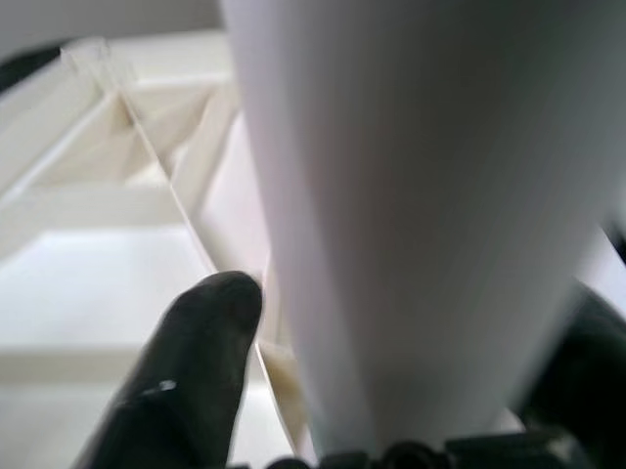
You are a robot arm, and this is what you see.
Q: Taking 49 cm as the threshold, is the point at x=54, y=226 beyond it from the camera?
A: No
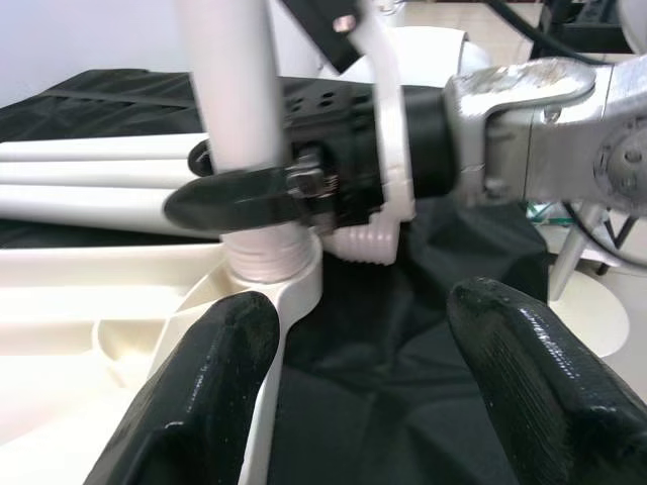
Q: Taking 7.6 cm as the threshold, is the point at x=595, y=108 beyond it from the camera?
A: Yes
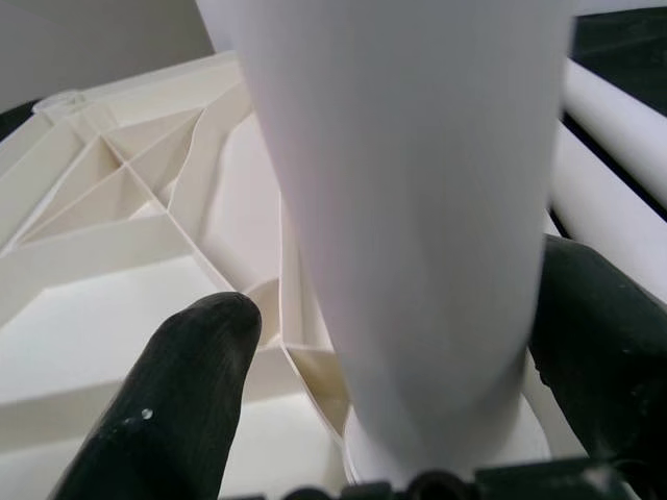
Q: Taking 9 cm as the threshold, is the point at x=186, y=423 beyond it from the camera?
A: No
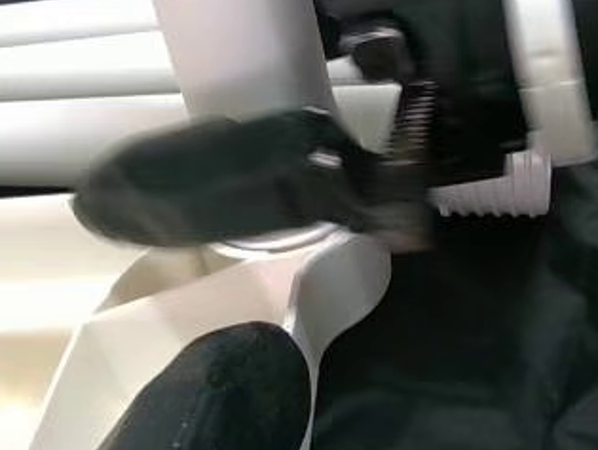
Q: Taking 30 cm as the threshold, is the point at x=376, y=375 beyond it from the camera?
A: No
